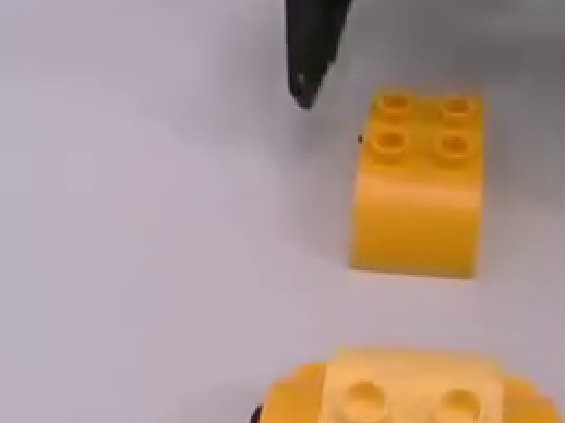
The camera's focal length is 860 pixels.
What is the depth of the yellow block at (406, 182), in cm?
21.2
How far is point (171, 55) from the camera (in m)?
0.28
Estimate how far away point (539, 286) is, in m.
0.22
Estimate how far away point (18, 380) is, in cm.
19.7
